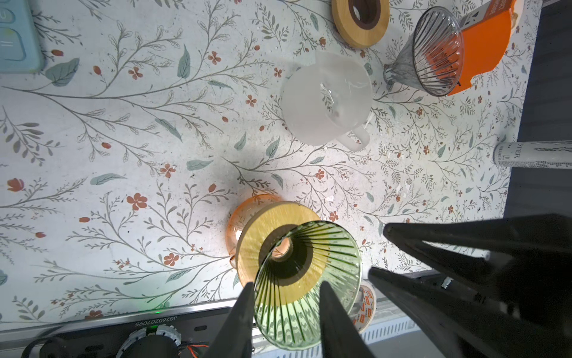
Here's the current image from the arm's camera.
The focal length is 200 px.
How far off is the point at <347, 339> from whoever took this picture in mm? Format: JSON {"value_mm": 63}
How far back from the lens is the point at <318, 89> in mm? Format: JSON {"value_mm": 216}
Report the depth value at the point at <506, 345>. In mm, please. Format: JSON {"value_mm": 77}
Kindly provide the distance between the point at <347, 339> and the point at <131, 63>. In mm, please. Format: JSON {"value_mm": 294}
What is the depth value of the point at <185, 262> in mm? Format: JSON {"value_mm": 260}
depth of the point at <521, 169>
In mm, please. Format: JSON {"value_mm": 595}
